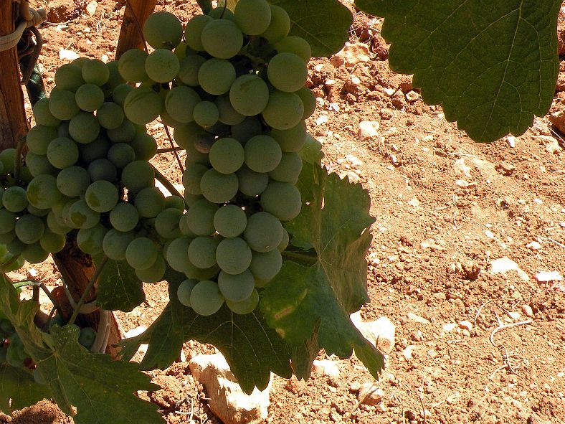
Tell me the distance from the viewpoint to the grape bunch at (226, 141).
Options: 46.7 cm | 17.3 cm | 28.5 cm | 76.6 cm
46.7 cm
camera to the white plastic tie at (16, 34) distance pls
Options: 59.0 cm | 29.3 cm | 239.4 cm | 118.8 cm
59.0 cm
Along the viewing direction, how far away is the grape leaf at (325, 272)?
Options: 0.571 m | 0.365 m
0.571 m
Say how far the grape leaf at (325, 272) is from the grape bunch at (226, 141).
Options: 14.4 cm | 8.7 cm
14.4 cm
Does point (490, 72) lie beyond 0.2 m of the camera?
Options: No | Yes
Yes
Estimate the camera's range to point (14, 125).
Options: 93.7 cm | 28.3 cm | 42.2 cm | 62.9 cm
62.9 cm
